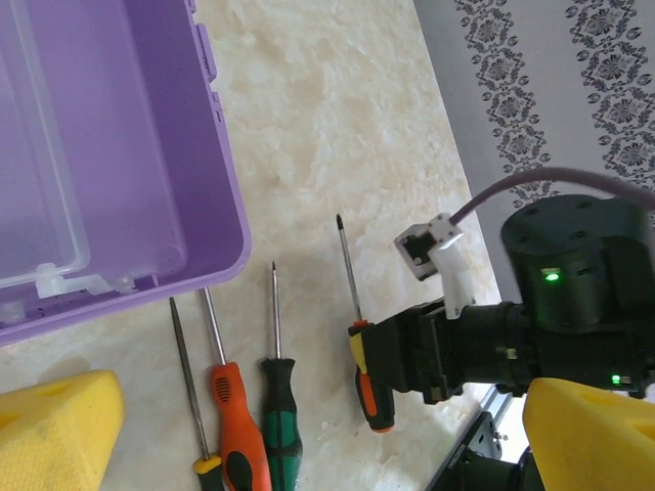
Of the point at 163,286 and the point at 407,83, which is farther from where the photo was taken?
the point at 407,83

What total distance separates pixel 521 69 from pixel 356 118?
12.22 inches

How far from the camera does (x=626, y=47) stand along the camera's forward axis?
50.5 cm

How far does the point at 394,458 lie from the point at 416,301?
0.562 feet

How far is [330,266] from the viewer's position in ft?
1.264

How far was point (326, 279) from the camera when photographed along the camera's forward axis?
1.247 feet

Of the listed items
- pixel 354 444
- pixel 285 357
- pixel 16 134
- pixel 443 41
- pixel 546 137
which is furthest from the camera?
pixel 443 41

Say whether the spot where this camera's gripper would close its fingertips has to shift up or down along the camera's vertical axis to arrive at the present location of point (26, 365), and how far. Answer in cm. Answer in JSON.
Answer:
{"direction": "down", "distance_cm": 2.8}

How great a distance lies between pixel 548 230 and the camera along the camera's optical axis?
216mm

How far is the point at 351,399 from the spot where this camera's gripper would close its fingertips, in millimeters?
304

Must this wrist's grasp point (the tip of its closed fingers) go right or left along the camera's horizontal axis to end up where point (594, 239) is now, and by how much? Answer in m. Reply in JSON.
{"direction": "right", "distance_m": 0.134}

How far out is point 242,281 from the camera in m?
0.314

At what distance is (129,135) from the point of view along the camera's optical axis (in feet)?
0.888

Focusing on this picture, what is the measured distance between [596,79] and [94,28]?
1.938 ft

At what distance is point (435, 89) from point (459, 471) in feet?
1.700

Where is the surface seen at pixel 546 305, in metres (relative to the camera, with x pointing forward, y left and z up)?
(0.221, -0.125, -0.031)

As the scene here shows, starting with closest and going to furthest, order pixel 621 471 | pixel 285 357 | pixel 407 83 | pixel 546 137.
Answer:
1. pixel 621 471
2. pixel 285 357
3. pixel 407 83
4. pixel 546 137

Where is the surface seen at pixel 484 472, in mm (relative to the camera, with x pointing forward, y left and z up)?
(450, -185, -252)

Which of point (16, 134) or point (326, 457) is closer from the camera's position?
point (16, 134)

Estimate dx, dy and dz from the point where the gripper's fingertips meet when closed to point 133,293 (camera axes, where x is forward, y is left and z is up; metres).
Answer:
(0.097, 0.090, 0.013)

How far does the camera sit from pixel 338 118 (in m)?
0.430

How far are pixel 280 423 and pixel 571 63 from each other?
1.940ft

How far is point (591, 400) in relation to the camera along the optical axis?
0.078 m

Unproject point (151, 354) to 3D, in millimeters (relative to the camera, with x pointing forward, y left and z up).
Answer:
(258, 109, -68)

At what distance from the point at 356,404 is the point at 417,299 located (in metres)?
0.155

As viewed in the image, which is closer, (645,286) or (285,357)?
(645,286)

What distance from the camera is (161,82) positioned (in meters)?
0.266
